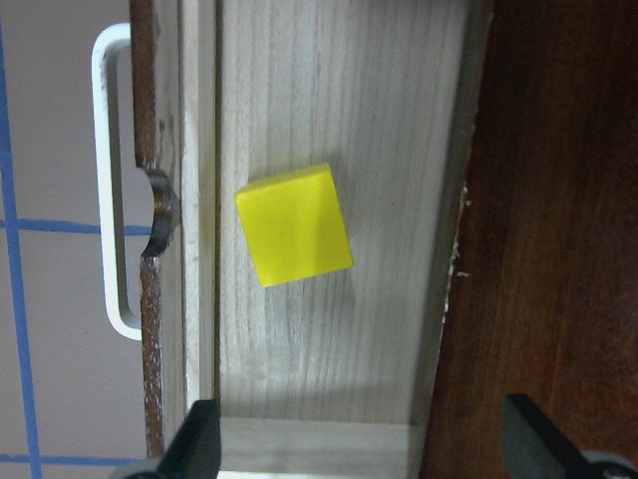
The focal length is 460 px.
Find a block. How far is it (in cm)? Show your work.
Position in the image: (291, 217)
Opposite edges: (246, 238), (341, 214)
Size in the image = sqrt((341 - 246)**2 + (238 - 214)**2) = 98 px
Actual size ~ 4.9 cm
Distance from the camera = focal length * actual size / size in the image = 460 * 4.9 / 98 = 23.0 cm
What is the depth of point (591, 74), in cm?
17.9
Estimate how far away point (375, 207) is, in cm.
27.6
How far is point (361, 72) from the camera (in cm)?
25.8
